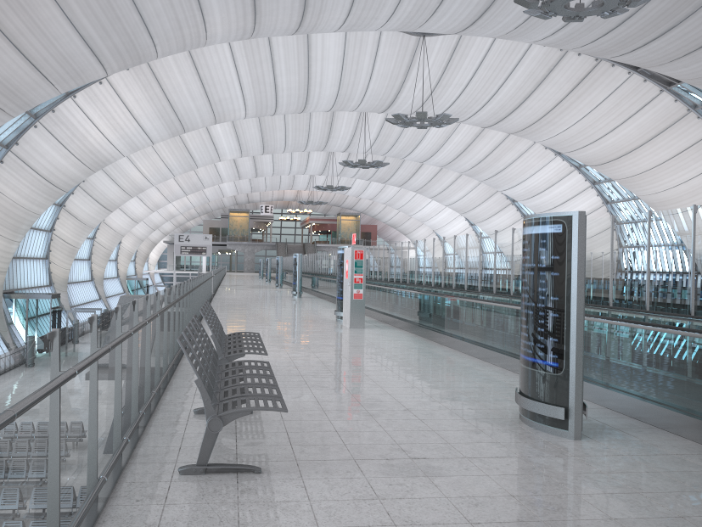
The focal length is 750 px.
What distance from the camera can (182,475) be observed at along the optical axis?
488 centimetres

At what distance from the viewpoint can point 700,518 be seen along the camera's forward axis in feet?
14.1

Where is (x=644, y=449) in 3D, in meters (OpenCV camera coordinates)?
(2.30, 1.46, 5.93)

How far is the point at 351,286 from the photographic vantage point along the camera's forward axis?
663 inches

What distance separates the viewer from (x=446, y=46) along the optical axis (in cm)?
4261

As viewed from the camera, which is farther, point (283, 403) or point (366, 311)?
point (366, 311)

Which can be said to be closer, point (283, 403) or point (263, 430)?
point (283, 403)

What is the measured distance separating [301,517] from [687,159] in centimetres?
4979

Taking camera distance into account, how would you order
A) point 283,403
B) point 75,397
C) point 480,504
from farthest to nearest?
point 283,403
point 480,504
point 75,397

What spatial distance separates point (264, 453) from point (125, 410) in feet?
3.95

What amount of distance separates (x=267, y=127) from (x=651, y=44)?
35.2m

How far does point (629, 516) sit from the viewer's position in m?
4.30

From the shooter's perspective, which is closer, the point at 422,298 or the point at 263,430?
the point at 263,430

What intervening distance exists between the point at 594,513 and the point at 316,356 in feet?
24.6

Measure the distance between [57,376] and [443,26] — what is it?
3216 cm

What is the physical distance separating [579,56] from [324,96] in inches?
599

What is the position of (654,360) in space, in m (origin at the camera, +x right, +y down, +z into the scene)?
(2.83, 0.90, 7.05)

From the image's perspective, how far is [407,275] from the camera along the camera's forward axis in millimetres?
23322

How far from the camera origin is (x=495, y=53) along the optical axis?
1698 inches

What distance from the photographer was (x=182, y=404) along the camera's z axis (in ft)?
24.1

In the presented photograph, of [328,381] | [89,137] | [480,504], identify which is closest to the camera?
[480,504]

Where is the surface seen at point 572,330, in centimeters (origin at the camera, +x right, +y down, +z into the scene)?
(183, 55, 622)

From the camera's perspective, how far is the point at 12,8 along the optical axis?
24030 millimetres
